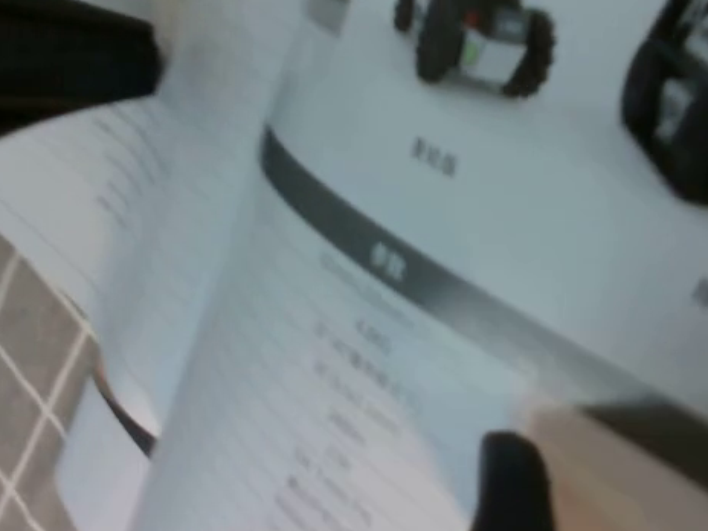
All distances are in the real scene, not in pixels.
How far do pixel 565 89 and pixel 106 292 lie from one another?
19.1 cm

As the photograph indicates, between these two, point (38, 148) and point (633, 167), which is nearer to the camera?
point (633, 167)

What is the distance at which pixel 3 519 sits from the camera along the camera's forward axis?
0.366 meters

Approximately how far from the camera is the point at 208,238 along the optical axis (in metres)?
0.271

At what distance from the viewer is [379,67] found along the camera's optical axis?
21.0 centimetres

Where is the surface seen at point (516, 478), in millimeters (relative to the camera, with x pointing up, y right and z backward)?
(-23, 18, -101)

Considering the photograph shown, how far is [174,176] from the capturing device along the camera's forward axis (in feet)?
0.947

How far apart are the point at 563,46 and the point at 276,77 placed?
93 millimetres

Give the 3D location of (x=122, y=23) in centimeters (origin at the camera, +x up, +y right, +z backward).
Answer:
(7.4, -7.0, -28.4)

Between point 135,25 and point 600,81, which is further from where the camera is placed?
point 135,25

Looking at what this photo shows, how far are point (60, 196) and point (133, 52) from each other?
72mm

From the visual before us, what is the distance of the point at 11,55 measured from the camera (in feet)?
0.882

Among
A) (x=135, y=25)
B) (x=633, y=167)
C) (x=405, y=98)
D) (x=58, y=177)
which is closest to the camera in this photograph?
(x=633, y=167)

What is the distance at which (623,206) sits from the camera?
0.173 metres

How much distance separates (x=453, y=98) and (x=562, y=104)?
1.01 inches

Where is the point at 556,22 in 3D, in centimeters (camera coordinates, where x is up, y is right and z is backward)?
(4.7, 3.9, -17.9)

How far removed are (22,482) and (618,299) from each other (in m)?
0.266

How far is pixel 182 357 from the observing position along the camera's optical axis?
0.907 ft

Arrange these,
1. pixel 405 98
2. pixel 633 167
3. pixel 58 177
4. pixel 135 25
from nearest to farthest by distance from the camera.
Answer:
pixel 633 167, pixel 405 98, pixel 135 25, pixel 58 177

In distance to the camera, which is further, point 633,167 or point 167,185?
point 167,185

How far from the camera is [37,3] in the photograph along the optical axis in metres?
0.270

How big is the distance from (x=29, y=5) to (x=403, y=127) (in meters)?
0.129

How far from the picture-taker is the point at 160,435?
0.283 m
